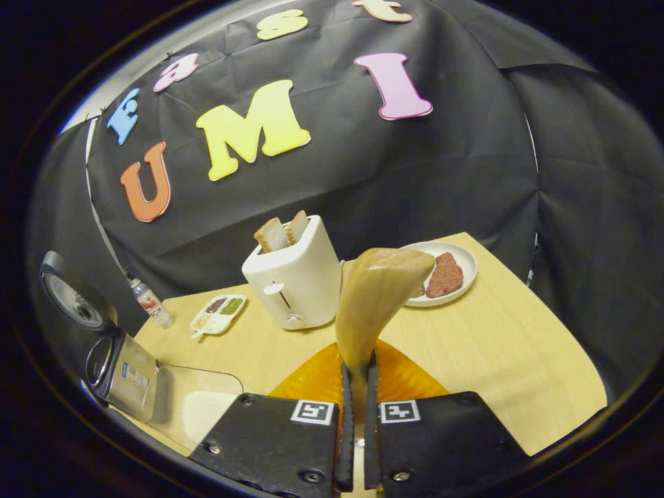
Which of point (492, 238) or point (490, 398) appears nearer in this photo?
point (490, 398)

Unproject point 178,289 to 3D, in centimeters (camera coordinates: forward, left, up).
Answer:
(74.6, 64.0, -18.0)

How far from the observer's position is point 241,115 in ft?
1.78

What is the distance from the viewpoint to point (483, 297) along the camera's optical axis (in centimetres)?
29.8

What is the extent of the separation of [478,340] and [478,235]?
1.770ft

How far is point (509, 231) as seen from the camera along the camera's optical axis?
0.61 meters

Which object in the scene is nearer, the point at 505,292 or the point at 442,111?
the point at 505,292

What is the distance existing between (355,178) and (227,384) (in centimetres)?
63.1

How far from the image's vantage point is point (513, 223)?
597mm

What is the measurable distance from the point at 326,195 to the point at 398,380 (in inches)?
23.20

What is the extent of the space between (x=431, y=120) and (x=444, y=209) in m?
0.32

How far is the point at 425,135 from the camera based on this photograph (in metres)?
0.53

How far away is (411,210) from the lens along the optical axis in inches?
24.70

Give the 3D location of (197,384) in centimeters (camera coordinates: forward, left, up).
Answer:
(29.1, 27.3, -29.1)

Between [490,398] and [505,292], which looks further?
[505,292]

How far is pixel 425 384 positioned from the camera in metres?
0.08

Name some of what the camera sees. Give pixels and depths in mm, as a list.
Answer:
- white toaster (292, 277): 324 mm
- pale wooden spoon (374, 303): 85 mm

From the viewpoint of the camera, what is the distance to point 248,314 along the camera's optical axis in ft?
1.57
